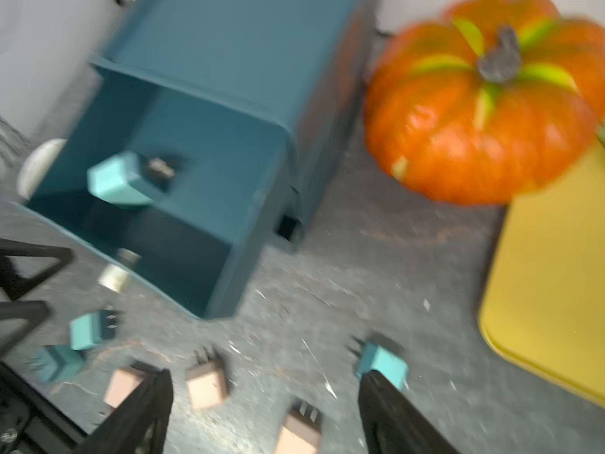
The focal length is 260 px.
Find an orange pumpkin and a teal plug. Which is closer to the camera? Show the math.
Orange pumpkin: at (493, 90), depth ≈ 25.0 cm
Teal plug: at (93, 327), depth ≈ 36.3 cm
Comparison: 25.0 < 36.3
Answer: orange pumpkin
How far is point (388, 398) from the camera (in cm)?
7.8
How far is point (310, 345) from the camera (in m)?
0.33
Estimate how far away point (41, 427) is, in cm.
35.8
